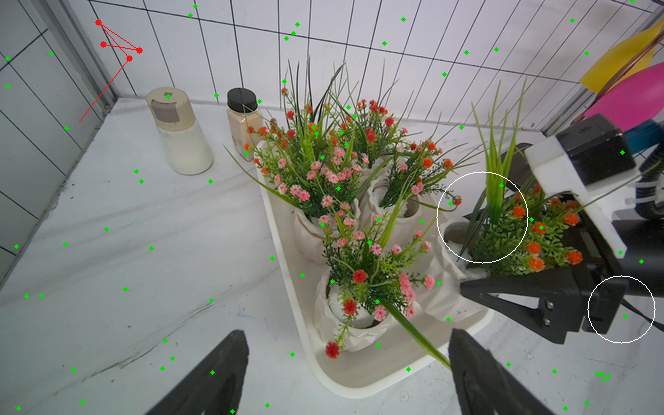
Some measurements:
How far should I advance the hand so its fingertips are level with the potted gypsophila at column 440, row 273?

11.8 centimetres

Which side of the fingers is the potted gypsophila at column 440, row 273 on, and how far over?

9.6 centimetres right

